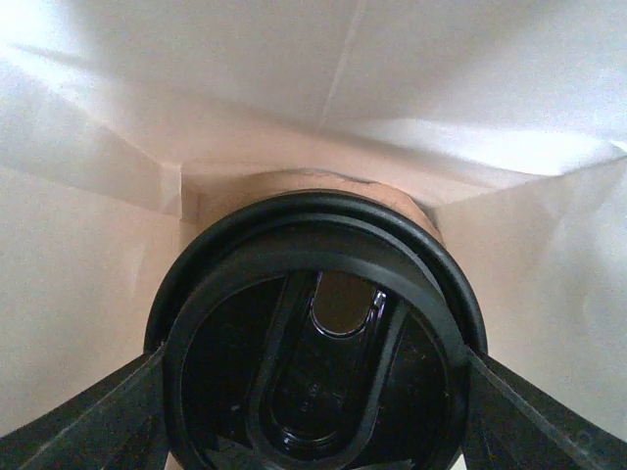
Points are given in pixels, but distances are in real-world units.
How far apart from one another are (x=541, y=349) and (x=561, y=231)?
0.189 ft

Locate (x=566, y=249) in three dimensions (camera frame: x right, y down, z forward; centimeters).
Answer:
(12.1, 0.5, 18.3)

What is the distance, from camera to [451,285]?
92mm

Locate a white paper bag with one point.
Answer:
[460,88]

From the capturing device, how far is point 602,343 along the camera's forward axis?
0.175 m

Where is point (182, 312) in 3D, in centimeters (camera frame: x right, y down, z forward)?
(-2.8, 1.6, 8.0)

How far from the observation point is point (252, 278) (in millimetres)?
77

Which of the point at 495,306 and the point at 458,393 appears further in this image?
the point at 495,306

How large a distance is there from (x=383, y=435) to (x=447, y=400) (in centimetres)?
1.6

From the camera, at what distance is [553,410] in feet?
0.204

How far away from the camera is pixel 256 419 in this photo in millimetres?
81

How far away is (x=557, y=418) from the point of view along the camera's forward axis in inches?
2.37

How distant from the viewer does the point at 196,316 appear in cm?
7.9

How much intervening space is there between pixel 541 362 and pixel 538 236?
61 mm

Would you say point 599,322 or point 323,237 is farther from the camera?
point 599,322

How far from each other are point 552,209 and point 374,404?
155mm

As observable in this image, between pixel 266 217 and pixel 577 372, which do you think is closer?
pixel 266 217

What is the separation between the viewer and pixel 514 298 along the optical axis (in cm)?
18.9
